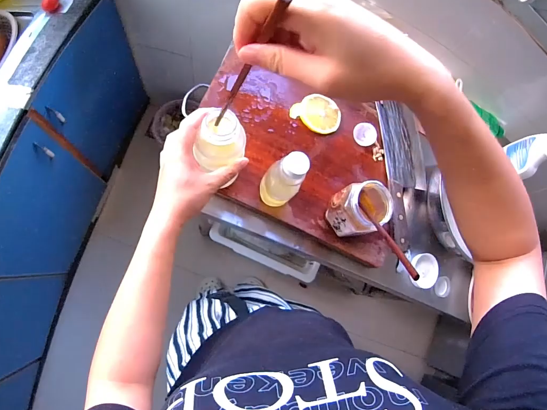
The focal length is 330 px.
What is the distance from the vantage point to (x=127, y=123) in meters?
1.138

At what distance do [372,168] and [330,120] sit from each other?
0.113m

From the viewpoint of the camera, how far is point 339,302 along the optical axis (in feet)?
4.458

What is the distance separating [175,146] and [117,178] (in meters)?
0.991

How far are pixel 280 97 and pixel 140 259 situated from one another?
1.253 ft

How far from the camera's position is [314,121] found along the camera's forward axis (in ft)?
1.826

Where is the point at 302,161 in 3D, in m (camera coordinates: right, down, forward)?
(0.037, -0.053, 0.399)

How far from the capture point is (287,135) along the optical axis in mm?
554

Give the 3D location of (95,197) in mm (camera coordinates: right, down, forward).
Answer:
(-646, -39, 1076)

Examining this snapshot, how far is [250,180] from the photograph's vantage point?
525mm

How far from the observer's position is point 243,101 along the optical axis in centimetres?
55.4

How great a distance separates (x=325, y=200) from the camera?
0.550 m

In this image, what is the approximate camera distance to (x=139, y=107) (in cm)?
118.9

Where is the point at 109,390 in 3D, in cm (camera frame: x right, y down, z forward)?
(-16.1, 19.2, 26.5)

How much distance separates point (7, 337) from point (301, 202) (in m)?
0.858

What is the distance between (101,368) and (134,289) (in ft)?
0.317

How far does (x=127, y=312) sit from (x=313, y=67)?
0.967ft

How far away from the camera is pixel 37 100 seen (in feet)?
1.858
